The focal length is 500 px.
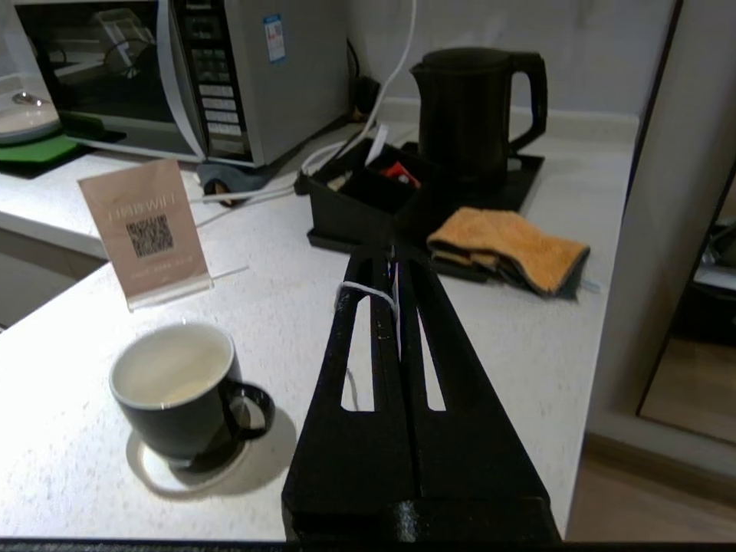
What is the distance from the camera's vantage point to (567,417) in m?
0.423

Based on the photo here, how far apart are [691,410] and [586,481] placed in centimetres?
44.5

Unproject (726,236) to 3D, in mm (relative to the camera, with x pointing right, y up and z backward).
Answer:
(1166, 128, -1677)

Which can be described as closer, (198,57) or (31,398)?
(31,398)

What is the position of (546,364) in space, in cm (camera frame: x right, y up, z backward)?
(16.6, -8.3, -47.3)

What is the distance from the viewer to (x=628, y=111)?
867 millimetres

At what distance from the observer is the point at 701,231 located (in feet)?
3.003

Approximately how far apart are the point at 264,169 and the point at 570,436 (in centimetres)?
62.4

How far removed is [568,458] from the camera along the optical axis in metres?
0.391

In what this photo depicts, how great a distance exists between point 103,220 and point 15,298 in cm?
72.8

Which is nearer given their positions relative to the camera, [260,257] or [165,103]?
[260,257]

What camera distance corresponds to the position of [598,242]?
0.632 meters

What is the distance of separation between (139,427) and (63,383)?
0.627 ft

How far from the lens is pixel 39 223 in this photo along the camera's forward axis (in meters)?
0.775

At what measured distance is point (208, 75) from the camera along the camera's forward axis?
2.417 feet

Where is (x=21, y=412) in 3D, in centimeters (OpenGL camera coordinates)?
(-32.4, -12.8, -44.8)

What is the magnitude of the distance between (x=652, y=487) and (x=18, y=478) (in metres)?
1.341

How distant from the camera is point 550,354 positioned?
484 millimetres

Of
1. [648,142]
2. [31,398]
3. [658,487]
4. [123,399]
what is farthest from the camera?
[658,487]

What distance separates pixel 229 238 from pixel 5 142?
2.278 ft

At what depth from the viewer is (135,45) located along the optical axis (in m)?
0.761

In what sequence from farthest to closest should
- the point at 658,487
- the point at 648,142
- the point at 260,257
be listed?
the point at 658,487 → the point at 648,142 → the point at 260,257

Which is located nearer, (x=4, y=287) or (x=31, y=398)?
(x=31, y=398)
